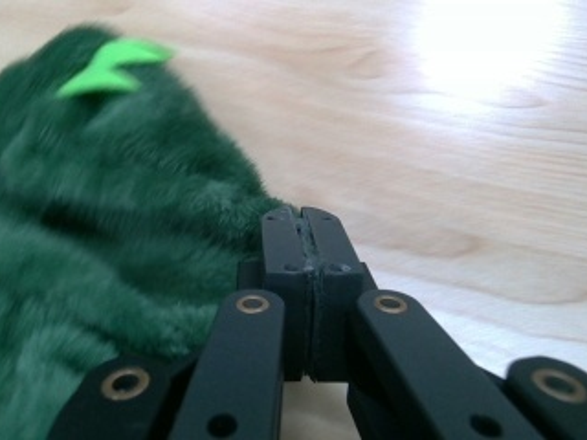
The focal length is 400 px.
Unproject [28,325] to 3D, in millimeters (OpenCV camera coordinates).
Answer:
(-65, 26, 93)

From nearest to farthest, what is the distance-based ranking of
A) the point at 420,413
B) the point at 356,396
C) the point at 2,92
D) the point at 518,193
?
the point at 420,413, the point at 356,396, the point at 518,193, the point at 2,92

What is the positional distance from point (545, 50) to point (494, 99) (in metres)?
0.03

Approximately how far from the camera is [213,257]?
101 millimetres

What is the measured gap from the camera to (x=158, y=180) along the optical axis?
4.53 inches

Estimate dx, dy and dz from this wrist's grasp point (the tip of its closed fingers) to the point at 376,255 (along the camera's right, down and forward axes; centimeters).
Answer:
(2.3, 0.4, 0.6)

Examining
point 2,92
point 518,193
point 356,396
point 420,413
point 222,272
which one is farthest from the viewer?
point 2,92

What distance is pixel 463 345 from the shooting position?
108 mm

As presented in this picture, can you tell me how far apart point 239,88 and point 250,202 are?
60 mm

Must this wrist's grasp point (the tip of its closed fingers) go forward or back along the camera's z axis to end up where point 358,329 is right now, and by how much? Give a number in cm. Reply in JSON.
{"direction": "back", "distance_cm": 4.1}

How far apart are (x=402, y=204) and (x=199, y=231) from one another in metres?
0.06

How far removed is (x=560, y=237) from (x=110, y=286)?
12.5 centimetres

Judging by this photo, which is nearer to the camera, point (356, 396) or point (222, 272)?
point (356, 396)

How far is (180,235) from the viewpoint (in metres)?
0.11

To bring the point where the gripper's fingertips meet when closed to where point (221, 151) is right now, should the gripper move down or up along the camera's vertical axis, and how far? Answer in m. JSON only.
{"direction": "up", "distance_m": 0.027}

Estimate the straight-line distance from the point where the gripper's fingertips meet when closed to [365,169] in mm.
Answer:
37

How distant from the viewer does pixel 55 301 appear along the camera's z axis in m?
0.10

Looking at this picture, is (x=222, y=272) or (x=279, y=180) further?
(x=279, y=180)

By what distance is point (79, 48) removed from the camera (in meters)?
0.16

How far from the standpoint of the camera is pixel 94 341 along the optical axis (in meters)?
0.09

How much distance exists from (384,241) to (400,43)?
8.2 cm

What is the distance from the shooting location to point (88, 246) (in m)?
0.11

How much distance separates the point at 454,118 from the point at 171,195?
9.7 cm

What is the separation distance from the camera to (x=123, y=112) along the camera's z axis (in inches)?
5.11

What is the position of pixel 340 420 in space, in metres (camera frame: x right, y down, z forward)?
(0.011, 0.048, 0.097)

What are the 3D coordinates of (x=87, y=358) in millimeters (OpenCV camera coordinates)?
(-47, 31, 87)
